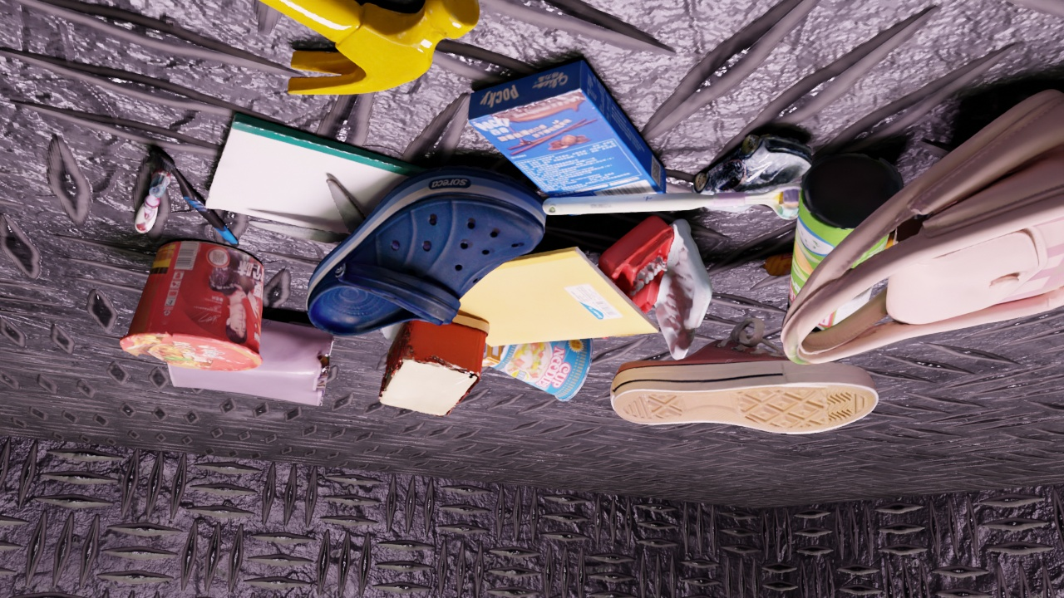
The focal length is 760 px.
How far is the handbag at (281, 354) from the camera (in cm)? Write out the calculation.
Opposite edges: (167, 365), (325, 386)
Actual size across the line of sight: about 20.8 cm
Apparent size = sqrt((325 - 167)^2 + (386 - 365)^2) = 159 px
Depth = focal length * actual size / apparent size = 760 * 20.8 / 159 = 99.4 cm
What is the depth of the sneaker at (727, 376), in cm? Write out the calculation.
Opposite edges: (613, 379), (879, 396)
Actual size across the line of sight: about 25.4 cm
Apparent size = sqrt((879 - 613)^2 + (396 - 379)^2) = 267 px
Depth = focal length * actual size / apparent size = 760 * 25.4 / 267 = 72.3 cm
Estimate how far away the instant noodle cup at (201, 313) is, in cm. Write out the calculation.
Opposite edges: (120, 339), (260, 339)
Actual size across the line of sight: about 14.8 cm
Apparent size = 260 - 120 = 140 px
Depth = focal length * actual size / apparent size = 760 * 14.8 / 140 = 80.3 cm
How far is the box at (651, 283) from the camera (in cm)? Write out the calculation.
Opposite edges: (604, 252), (686, 353)
Actual size across the line of sight: about 12.7 cm
Apparent size = sqrt((686 - 604)^2 + (353 - 252)^2) = 130 px
Depth = focal length * actual size / apparent size = 760 * 12.7 / 130 = 74.2 cm
